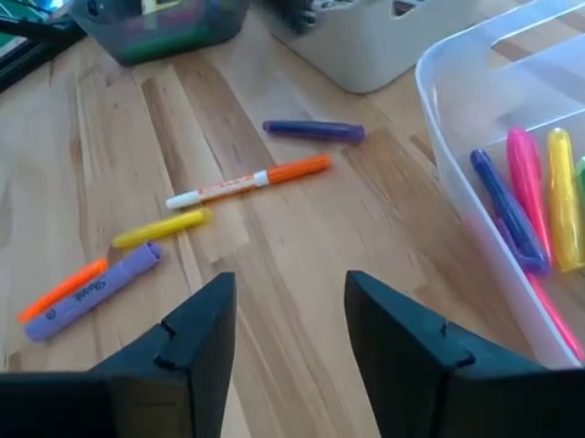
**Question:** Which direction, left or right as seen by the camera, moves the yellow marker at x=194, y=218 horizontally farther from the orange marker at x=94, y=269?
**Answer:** Right.

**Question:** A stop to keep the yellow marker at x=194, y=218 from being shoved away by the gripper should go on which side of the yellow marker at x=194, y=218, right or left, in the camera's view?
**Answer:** Left.

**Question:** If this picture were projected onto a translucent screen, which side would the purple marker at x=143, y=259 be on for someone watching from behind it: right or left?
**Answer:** Right.

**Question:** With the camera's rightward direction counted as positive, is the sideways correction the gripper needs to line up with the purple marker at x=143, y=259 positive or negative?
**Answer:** Negative.

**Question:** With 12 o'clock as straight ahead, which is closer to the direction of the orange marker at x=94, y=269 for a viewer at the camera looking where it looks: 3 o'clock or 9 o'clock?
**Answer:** 9 o'clock.

